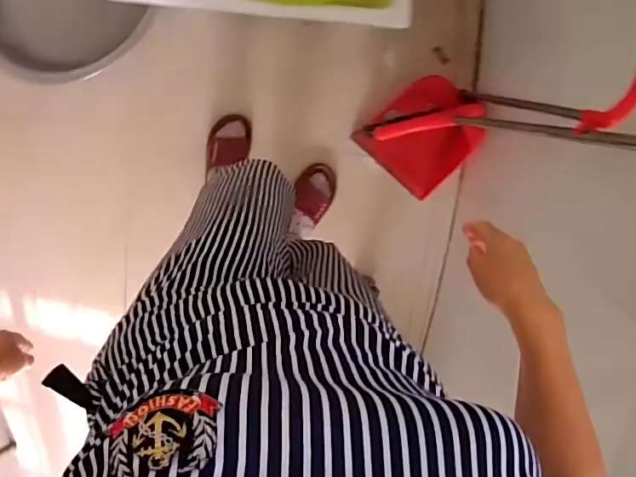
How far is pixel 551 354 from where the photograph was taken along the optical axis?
0.430 metres

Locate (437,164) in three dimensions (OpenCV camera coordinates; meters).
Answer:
(0.296, -0.175, 1.249)

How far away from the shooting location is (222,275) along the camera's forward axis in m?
0.570

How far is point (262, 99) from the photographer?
3.934ft

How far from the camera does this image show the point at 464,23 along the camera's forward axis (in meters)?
1.183

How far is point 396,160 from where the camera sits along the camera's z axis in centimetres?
123.9

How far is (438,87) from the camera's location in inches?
45.01

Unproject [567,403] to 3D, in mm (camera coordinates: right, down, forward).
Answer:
(221, 145, 404)

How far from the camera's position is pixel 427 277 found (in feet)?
4.472

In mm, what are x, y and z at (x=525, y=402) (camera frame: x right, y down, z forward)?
(204, 158, 460)

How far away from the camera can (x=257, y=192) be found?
75.4cm

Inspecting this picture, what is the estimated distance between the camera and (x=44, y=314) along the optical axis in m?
1.363
